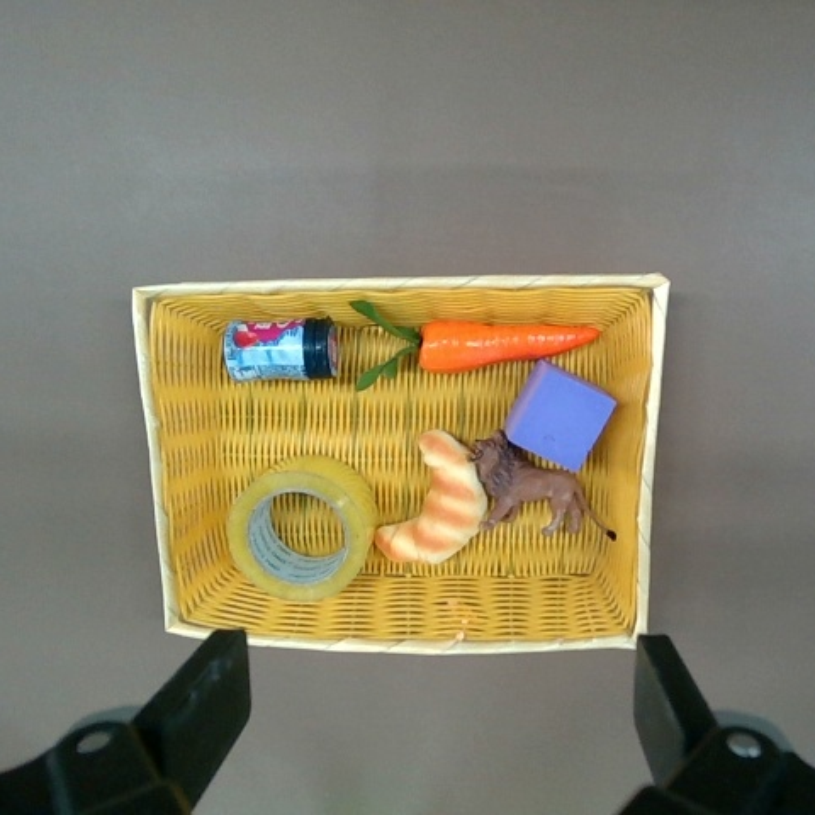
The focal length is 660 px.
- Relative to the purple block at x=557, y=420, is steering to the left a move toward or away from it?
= away from
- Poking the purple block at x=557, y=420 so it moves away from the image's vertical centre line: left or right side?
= left
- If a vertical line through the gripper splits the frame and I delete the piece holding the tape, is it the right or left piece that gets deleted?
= left
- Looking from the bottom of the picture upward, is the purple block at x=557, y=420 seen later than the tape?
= yes
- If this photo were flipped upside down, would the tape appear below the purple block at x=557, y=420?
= no
